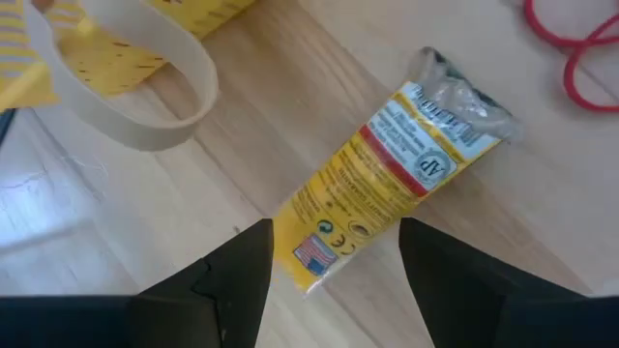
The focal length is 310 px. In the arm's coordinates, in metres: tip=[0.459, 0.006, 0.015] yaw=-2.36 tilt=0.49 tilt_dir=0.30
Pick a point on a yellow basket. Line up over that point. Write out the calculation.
Yellow basket: at (112, 66)
Going straight down, the gripper lands at: (341, 231)
Gap right in the picture ≈ -0.090 m
Gap up in the picture ≈ 0.061 m
Picture right, in the arm's axes = (cos(yaw), sin(yaw)) = (cos(-2.36), sin(-2.36)) = (-0.710, -0.704)
Picture up, in the arm's axes = (-sin(yaw), cos(yaw)) = (0.704, -0.710)
Move = gap right * picture right + gap up * picture up = -0.090 * (-0.710, -0.704) + 0.061 * (0.704, -0.710) = (0.107, 0.020) m
Target = tip + move = (0.459, 0.006) + (0.107, 0.020) = (0.566, 0.026) m
Distance to move = sqrt(0.107^2 + 0.020^2) = 0.109 m
Already lined up (within 0.02 m)? 0.109 >= 0.02, so no
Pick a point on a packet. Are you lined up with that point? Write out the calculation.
Packet: at (439, 125)
Going straight down, the gripper lands at: (341, 231)
Gap right in the picture ≈ 0.030 m
Gap up in the picture ≈ 0.036 m
Picture right, in the arm's axes = (cos(yaw), sin(yaw)) = (cos(-2.36), sin(-2.36)) = (-0.710, -0.704)
Picture up, in the arm's axes = (-sin(yaw), cos(yaw)) = (0.704, -0.710)
Move = gap right * picture right + gap up * picture up = 0.030 * (-0.710, -0.704) + 0.036 * (0.704, -0.710) = (0.004, -0.047) m
Target = tip + move = (0.459, 0.006) + (0.004, -0.047) = (0.463, -0.041) m
Distance to move = sqrt(0.004^2 + (-0.047)^2) = 0.047 m
Lined up (within 0.02 m)? 0.047 >= 0.02, so no
